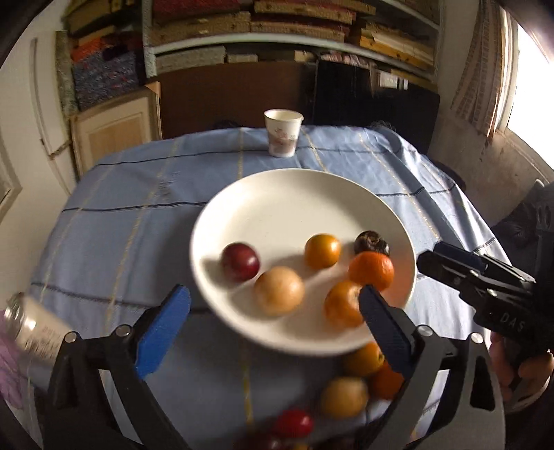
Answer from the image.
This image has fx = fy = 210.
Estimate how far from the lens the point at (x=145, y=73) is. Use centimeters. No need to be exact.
80 cm
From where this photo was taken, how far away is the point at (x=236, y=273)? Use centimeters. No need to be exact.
19 cm
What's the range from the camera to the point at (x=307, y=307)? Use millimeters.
199 mm
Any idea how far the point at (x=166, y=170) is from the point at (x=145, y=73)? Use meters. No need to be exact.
1.03 m
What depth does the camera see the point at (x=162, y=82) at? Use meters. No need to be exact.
0.84 m
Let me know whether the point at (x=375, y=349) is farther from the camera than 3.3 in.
yep
